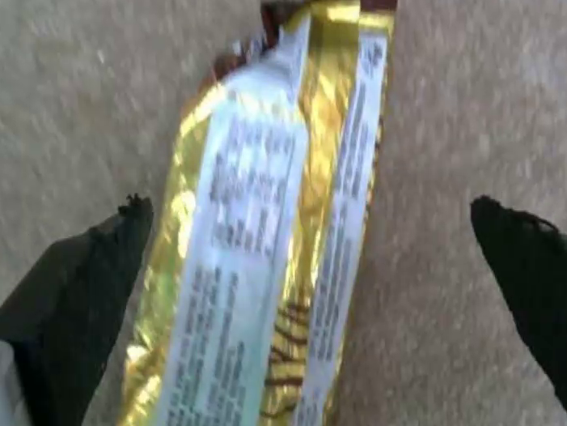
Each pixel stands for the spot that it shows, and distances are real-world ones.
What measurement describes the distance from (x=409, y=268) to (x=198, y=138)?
3.73 inches

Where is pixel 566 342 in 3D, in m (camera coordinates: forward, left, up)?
(0.088, -0.063, -0.021)

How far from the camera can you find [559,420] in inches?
6.52

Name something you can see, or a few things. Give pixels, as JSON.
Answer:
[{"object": "gold-and-white snack wrapper", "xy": [273, 244]}]

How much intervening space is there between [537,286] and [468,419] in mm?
84

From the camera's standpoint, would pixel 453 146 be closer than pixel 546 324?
No

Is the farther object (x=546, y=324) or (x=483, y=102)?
(x=483, y=102)

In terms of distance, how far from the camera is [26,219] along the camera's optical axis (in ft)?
0.485

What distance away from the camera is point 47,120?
0.500 feet

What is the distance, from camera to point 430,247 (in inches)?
6.57

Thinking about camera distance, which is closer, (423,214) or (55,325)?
(55,325)

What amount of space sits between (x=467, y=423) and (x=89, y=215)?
0.533 feet

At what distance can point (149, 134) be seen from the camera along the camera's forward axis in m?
0.156

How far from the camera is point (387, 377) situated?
0.522 feet

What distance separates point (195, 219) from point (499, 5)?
159mm

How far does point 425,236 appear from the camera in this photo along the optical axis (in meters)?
0.167

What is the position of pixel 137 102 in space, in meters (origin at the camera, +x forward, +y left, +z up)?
(0.157, 0.058, 0.033)

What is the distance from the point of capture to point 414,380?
160mm
